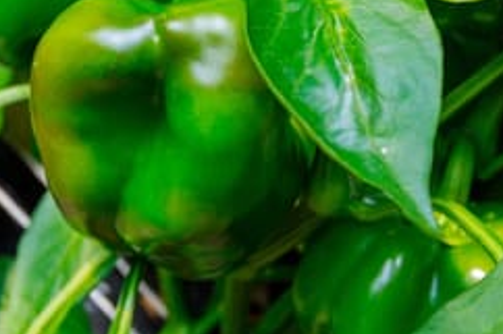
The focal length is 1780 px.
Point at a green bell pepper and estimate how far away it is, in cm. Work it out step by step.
Position in the image: (167, 129)
Edges: (73, 5), (256, 252)
Apparent size = √((256 - 73)² + (252 - 5)²) = 307 px
Physical size ≈ 9.8 cm
Distance = focal length · physical size / apparent size = 1780 · 9.8 / 307 = 56.8 cm
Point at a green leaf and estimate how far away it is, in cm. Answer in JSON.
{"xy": [350, 57], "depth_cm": 47.0}
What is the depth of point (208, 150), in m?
0.556
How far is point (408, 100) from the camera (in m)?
0.457
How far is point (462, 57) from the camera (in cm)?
65.3
